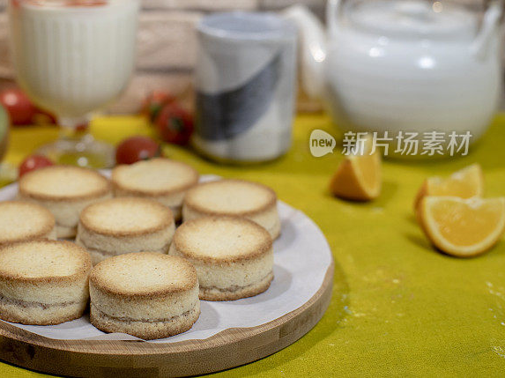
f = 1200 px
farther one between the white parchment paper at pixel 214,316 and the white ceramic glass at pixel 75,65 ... the white ceramic glass
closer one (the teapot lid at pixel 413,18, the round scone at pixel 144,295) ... the round scone
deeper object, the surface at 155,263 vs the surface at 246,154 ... the surface at 246,154
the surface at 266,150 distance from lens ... 83.7cm
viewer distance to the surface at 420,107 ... 82.3cm
